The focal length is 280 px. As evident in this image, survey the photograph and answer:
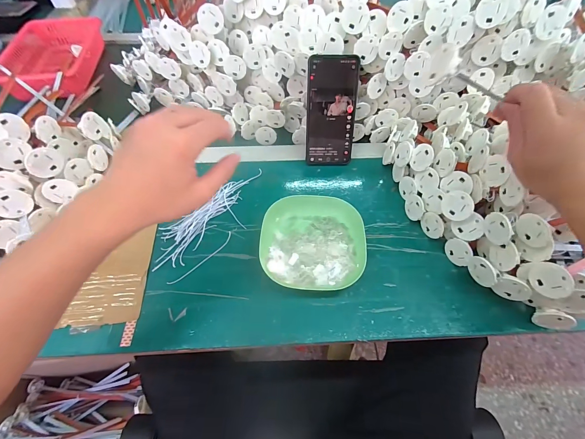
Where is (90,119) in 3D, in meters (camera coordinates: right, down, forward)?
(-0.290, -0.143, 0.399)

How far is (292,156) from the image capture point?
496 millimetres

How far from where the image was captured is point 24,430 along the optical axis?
710mm

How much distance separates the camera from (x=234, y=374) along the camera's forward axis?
533 millimetres

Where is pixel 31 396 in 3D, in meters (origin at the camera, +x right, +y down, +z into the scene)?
(-0.714, 0.484, 0.759)

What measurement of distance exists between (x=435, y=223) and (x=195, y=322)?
1.159 ft

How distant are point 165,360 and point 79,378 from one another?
67.5 centimetres

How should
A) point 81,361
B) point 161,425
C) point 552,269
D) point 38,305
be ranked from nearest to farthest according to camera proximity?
point 38,305
point 552,269
point 161,425
point 81,361

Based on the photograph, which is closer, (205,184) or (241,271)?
(205,184)

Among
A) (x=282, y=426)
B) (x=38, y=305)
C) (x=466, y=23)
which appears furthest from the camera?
(x=282, y=426)

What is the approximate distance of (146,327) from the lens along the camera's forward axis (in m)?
0.35

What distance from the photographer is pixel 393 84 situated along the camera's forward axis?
473 millimetres

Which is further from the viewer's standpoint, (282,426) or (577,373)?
(577,373)

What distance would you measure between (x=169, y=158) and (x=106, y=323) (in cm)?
25.1

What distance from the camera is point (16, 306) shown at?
20.0 centimetres

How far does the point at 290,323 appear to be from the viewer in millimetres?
352

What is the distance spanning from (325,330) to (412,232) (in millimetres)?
201

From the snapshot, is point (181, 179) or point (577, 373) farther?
point (577, 373)

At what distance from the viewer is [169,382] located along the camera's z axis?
1.480 feet

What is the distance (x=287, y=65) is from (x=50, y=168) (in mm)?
360

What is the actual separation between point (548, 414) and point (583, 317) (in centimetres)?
89.7

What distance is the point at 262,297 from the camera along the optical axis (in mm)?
369

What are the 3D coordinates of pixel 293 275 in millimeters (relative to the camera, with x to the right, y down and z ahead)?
(2, 76, 373)
